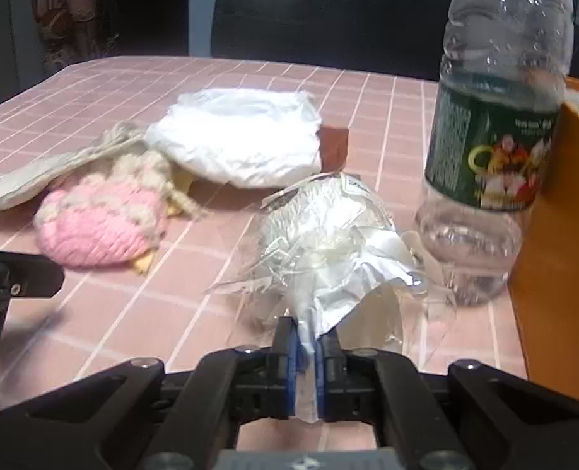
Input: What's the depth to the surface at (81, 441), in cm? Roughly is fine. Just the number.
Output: 6
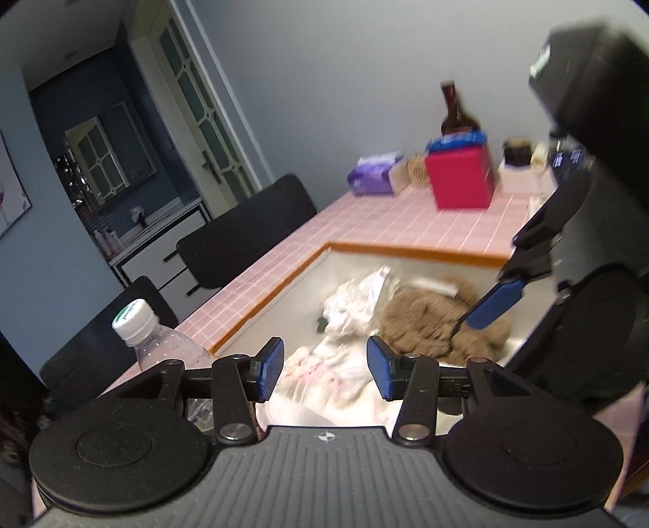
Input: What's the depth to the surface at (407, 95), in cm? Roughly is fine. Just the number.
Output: 66
